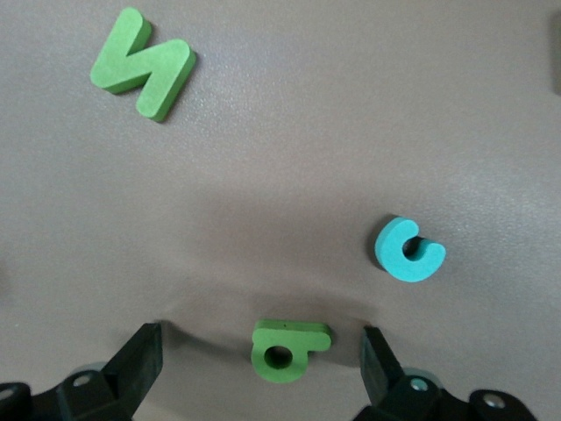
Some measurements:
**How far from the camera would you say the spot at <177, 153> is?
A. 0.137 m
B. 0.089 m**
A

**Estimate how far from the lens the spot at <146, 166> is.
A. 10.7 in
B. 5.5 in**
B

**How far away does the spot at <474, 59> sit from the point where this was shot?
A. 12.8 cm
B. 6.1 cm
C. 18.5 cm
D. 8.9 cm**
A

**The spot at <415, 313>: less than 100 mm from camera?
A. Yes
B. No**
B

